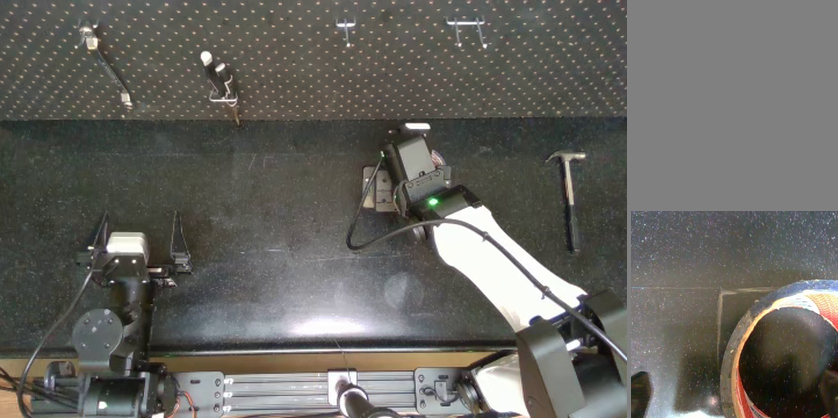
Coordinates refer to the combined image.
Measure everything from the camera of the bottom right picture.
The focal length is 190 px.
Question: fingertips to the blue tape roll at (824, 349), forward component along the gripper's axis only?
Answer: 3.1 centimetres

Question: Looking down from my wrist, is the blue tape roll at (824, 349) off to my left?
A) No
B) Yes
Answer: A

